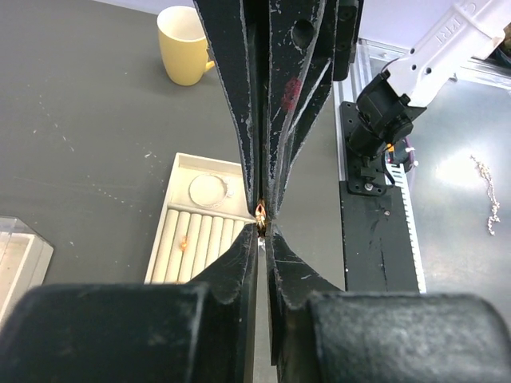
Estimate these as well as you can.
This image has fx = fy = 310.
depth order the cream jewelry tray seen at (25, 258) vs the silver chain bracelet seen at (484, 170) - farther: The silver chain bracelet.
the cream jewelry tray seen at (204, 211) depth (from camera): 43.6 centimetres.
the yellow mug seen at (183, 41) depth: 46.0 centimetres.
